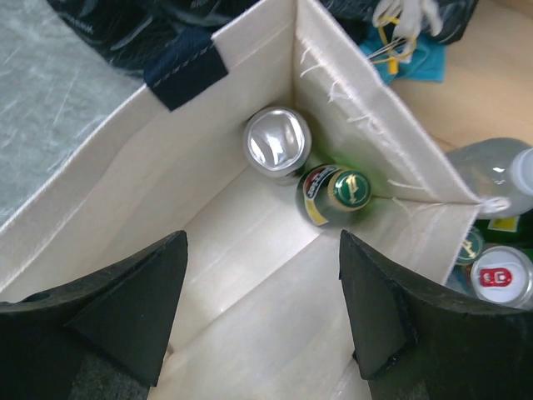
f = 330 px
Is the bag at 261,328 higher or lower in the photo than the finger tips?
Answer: lower
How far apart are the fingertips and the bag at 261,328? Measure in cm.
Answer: 20.9 cm
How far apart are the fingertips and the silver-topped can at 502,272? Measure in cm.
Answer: 22.8 cm
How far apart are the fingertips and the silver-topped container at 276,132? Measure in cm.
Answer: 13.0 cm
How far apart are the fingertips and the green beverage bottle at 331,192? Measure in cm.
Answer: 8.8 cm
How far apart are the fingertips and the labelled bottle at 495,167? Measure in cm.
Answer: 18.4 cm
